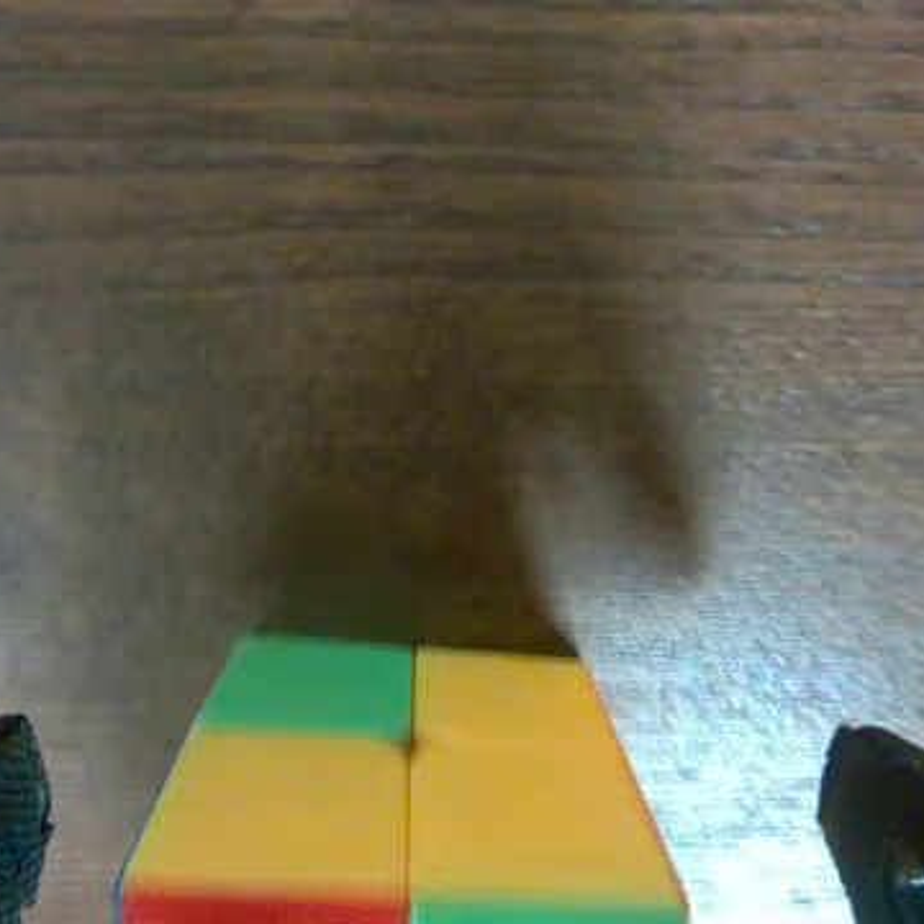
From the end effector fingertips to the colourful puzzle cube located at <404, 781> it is 0.4 in.
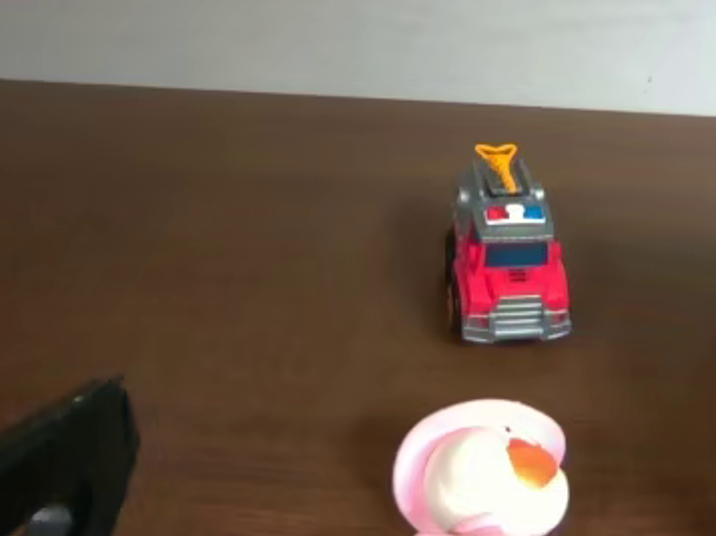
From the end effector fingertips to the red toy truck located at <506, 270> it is 9.6 in.
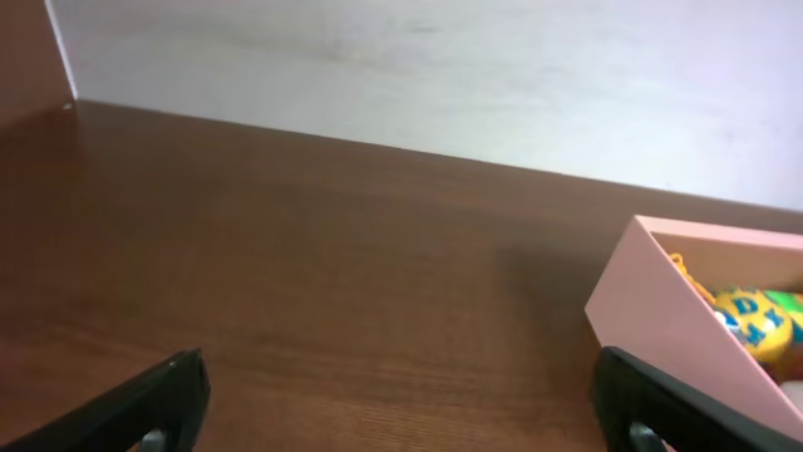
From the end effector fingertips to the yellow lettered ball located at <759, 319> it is 13.2 in.
